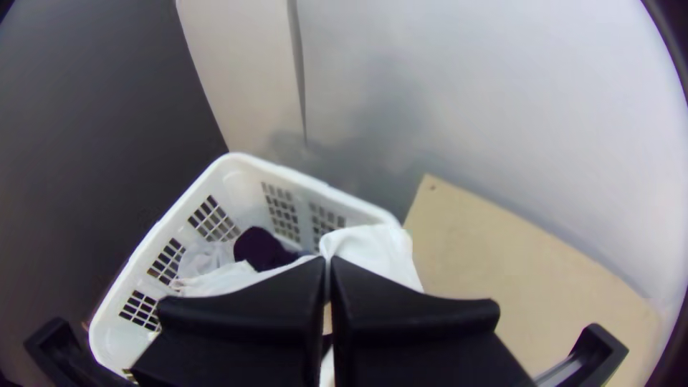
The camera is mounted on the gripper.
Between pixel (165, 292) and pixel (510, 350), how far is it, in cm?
66.5cm
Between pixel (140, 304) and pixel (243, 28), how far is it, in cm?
74.4cm
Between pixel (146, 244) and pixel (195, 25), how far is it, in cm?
75.5cm
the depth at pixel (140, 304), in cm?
37.0cm
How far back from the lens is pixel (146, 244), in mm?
380mm
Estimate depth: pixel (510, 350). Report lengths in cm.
23.9cm
